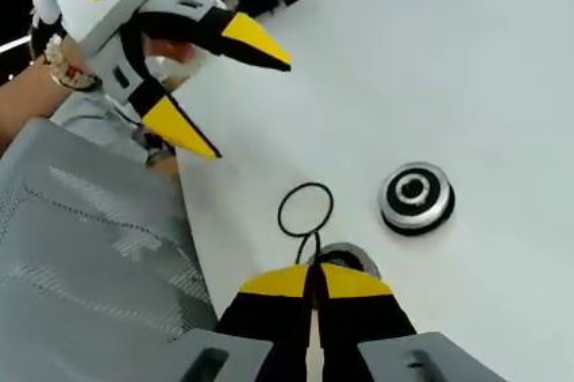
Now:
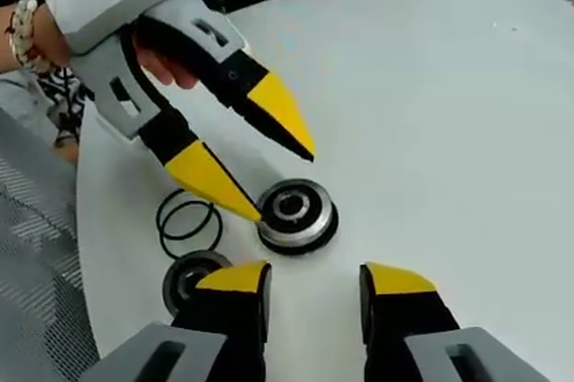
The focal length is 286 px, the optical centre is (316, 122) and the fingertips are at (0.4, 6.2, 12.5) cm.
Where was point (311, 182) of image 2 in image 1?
[427, 164]
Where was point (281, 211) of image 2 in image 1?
[404, 195]
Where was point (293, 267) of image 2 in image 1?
[417, 248]
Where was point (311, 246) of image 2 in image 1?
[432, 226]
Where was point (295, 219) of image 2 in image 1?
[417, 202]
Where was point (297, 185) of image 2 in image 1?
[416, 168]
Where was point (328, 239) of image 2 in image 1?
[447, 218]
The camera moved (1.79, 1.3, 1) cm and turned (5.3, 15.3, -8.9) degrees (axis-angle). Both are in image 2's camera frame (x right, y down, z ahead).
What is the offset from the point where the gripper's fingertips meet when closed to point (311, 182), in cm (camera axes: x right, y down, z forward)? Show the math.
Match in image 1: (427, 164)
Lens distortion: too large to triangulate
Estimated depth ≈ 15.5 cm
Right of the camera = (x - centre x) · depth / focal length = (311 - 316) · 15.5 / 286 = -0.3 cm
Down from the camera = (y - centre y) · depth / focal length = (182 - 122) · 15.5 / 286 = 3.3 cm
From the fingertips = (right, down, depth) - fingertips = (-0.3, 3.3, 15.5) - (0.4, 6.2, 12.5) = (-0.7, -2.9, 3.0) cm
Between the fingers? no
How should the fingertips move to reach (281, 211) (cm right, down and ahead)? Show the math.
Match in image 1: (404, 195)
Lens distortion: too large to triangulate
Estimated depth ≈ 14.1 cm
Right of the camera ≈ -1.8 cm
Down from the camera ≈ 4.6 cm
From the fingertips = (right, down, depth) - fingertips = (-1.8, 4.6, 14.1) - (0.4, 6.2, 12.5) = (-2.2, -1.6, 1.6) cm
Between the fingers? no
